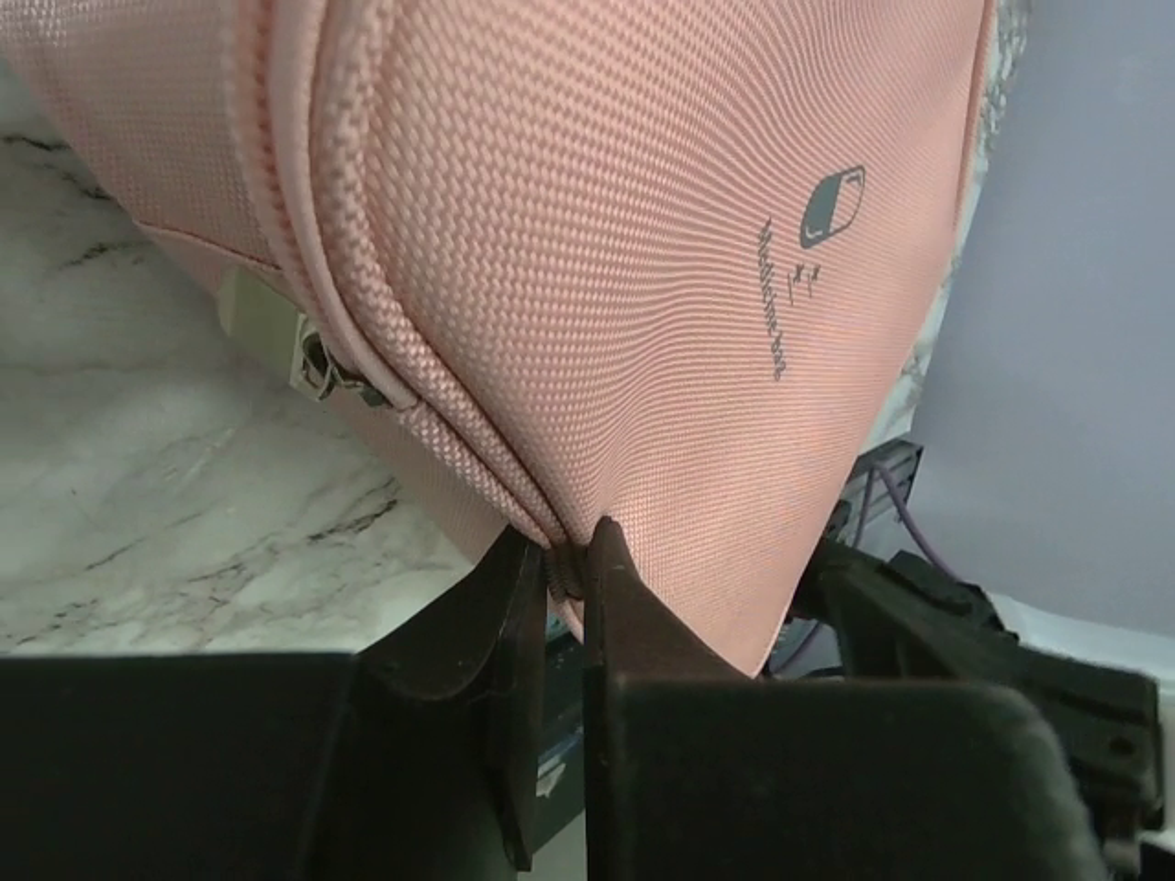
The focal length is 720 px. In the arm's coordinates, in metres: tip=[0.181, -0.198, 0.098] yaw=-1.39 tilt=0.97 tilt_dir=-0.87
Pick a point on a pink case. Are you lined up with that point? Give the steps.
Pink case: at (617, 248)
Where the gripper would land, going straight down: (324, 432)
Gap right in the picture ~ -0.002 m
Gap up in the picture ~ 0.061 m
Picture right, in the arm's axes = (cos(yaw), sin(yaw)) = (cos(-1.39), sin(-1.39)) = (0.180, -0.984)
Picture up, in the arm's axes = (-sin(yaw), cos(yaw)) = (0.984, 0.180)
Move = gap right * picture right + gap up * picture up = -0.002 * (0.180, -0.984) + 0.061 * (0.984, 0.180) = (0.060, 0.013) m
New position = tip + move = (0.181, -0.198) + (0.060, 0.013) = (0.241, -0.185) m
Length of the move = sqrt(0.060**2 + 0.013**2) = 0.061 m
Lined up (within 0.02 m)? 0.061 >= 0.02, so no
